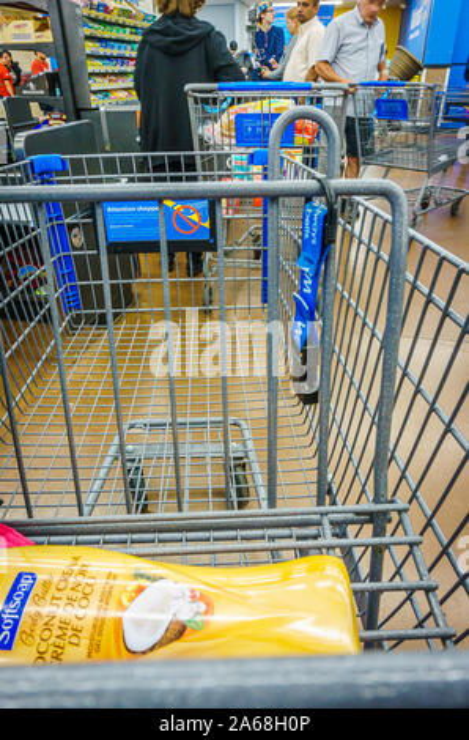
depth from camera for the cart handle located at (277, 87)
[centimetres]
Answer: Roughly 202.2 centimetres
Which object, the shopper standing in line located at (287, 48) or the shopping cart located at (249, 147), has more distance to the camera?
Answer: The shopper standing in line
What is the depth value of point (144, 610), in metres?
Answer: Roughly 0.916 metres
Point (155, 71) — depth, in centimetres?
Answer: Roughly 259.3 centimetres
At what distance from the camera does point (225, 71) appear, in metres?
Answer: Roughly 2.562 metres
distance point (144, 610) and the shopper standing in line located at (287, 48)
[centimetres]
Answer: Roughly 392.0 centimetres
